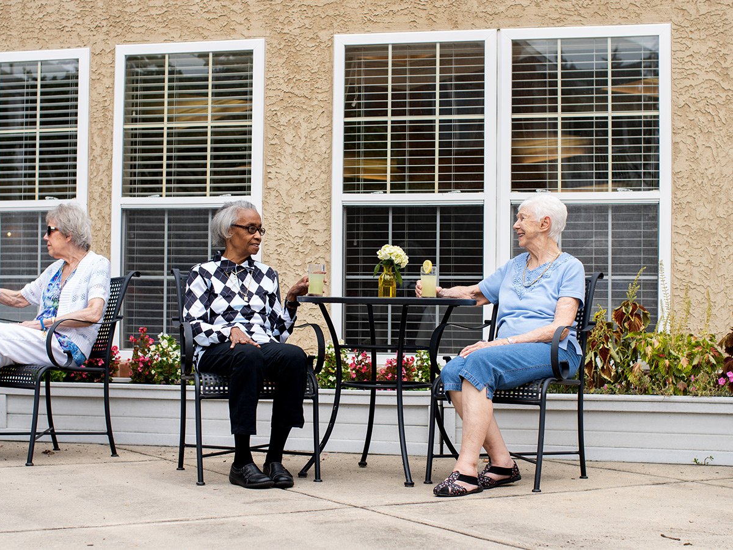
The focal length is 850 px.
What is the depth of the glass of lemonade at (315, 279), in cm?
375.6
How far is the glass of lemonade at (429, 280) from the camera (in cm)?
382.8
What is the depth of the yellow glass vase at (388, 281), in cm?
399.4
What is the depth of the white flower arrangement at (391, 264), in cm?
399.0
